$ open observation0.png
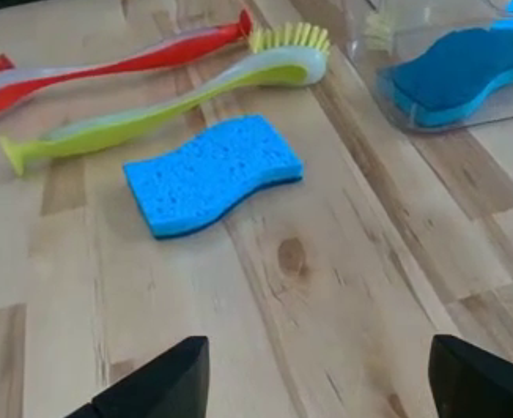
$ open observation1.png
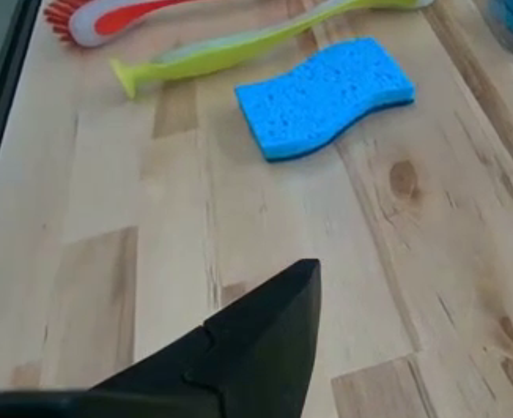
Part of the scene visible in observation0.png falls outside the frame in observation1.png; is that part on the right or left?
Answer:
right
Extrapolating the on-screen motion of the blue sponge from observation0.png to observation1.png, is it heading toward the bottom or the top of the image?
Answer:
the top
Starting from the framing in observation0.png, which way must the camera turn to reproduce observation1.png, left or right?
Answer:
left
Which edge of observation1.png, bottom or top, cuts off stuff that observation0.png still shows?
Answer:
top
